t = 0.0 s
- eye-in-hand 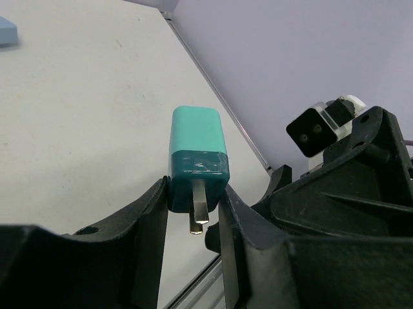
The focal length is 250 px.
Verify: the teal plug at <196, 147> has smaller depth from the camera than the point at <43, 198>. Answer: Yes
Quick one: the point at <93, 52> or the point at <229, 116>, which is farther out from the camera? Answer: point at <229, 116>
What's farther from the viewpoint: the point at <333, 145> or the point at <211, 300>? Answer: point at <211, 300>
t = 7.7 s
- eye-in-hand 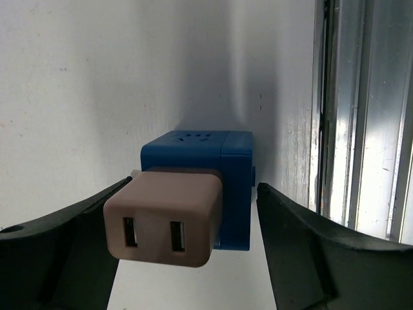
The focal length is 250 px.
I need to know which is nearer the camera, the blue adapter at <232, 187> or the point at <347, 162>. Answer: blue adapter at <232, 187>
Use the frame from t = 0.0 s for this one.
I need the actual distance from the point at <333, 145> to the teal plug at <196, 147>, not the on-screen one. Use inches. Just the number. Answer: 5.9
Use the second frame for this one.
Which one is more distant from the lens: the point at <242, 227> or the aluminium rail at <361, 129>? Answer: aluminium rail at <361, 129>
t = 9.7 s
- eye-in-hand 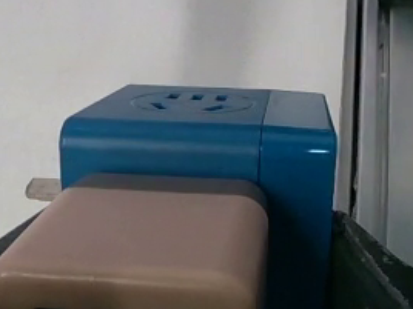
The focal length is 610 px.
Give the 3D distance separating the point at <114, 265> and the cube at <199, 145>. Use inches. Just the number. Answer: 1.7
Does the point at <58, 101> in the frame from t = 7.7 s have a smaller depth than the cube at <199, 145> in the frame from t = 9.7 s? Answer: No
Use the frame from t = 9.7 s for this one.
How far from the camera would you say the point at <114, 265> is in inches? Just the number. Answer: 3.4
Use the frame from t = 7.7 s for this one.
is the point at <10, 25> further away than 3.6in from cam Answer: Yes
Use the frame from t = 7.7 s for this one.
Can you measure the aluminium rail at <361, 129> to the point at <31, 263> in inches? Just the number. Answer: 7.2
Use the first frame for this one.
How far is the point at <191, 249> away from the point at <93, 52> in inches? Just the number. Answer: 18.2
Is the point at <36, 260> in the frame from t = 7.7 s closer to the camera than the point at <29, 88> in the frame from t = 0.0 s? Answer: Yes
